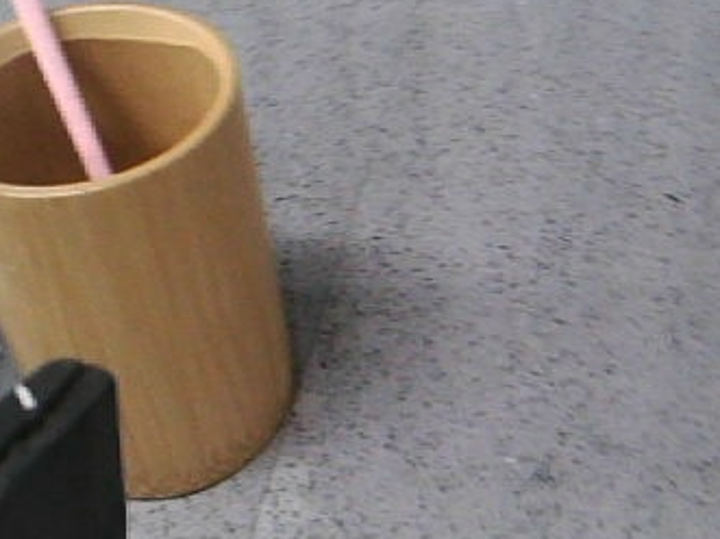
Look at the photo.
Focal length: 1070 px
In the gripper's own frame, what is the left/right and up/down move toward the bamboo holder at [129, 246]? 7.2 centimetres left and 4.7 centimetres down.
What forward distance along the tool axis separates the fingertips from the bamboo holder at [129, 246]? 13.8 centimetres forward.
